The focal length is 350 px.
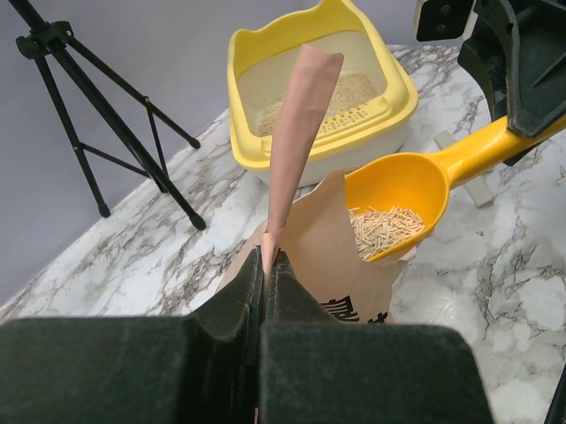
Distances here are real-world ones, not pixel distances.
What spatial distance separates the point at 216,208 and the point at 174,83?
302 millimetres

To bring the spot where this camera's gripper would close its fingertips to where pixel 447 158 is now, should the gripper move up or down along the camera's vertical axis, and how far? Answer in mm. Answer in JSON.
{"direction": "up", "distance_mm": 54}

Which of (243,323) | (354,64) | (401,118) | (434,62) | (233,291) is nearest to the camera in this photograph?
(243,323)

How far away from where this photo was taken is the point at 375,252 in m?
0.211

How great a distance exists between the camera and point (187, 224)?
1.888 feet

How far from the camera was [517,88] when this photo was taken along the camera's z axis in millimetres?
214

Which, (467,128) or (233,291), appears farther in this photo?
(467,128)

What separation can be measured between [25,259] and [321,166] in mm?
542

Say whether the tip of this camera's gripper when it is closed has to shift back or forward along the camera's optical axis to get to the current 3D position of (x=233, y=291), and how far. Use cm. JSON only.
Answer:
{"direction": "back", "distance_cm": 4.9}

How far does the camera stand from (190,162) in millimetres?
698

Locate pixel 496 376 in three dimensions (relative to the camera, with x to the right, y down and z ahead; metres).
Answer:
(0.188, 0.143, 0.305)

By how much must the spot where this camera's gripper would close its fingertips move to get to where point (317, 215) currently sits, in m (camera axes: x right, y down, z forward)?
(0.021, -0.019, 0.012)

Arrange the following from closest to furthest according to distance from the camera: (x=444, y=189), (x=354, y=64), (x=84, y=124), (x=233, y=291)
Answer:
1. (x=233, y=291)
2. (x=444, y=189)
3. (x=84, y=124)
4. (x=354, y=64)

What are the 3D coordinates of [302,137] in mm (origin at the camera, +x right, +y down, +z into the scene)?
(6, -27, 117)

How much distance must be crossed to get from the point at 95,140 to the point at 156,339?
2.198 feet

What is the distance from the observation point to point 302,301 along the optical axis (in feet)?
0.301

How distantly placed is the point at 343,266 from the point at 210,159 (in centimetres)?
55.3

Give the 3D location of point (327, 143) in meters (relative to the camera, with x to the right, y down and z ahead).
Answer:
(0.056, -0.097, 0.460)

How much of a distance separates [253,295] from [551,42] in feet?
0.845

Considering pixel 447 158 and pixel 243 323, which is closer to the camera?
pixel 243 323

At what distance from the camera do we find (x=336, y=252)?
6.82 inches

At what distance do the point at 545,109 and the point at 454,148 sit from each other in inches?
2.19

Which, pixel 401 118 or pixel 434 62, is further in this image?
pixel 434 62

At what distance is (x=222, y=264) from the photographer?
1.623 feet

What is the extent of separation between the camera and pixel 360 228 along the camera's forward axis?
0.753 feet

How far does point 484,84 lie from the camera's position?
27.0 cm

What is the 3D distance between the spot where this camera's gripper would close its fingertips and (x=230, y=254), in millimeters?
362
